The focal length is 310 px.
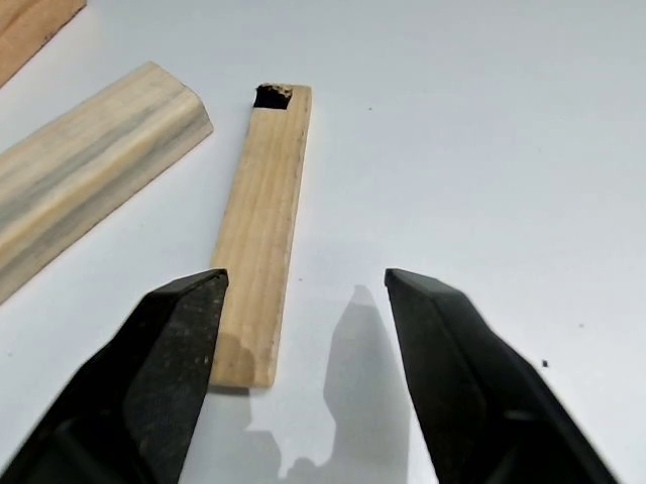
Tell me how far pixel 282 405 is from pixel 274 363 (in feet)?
0.048

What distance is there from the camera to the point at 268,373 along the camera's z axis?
98 mm

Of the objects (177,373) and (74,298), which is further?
(74,298)

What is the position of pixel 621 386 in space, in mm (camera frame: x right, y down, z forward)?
(106, 44, 105)

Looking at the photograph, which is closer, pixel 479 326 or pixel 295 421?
pixel 479 326

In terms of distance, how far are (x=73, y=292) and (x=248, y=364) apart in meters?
0.080

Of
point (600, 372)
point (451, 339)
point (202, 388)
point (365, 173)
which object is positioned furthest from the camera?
point (365, 173)

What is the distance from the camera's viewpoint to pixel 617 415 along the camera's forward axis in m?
0.101

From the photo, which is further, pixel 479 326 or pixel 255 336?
pixel 255 336

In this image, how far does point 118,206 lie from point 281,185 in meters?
0.074

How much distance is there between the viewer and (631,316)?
11.6 cm

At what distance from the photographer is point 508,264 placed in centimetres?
12.6

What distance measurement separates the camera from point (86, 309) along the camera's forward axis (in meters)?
0.118

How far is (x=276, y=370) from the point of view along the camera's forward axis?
0.106 m

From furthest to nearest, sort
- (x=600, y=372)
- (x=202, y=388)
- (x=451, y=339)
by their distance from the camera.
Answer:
(x=600, y=372) > (x=202, y=388) > (x=451, y=339)

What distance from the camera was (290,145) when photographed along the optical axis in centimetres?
14.1

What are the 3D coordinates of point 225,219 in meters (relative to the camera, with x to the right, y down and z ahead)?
(-0.036, -0.017, 0.124)

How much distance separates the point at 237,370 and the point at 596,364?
4.92 inches

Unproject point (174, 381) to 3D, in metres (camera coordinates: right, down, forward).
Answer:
(-0.031, 0.027, 0.067)

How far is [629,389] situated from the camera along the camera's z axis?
0.104 meters

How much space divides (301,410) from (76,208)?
117 millimetres

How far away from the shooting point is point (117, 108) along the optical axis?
0.141 meters
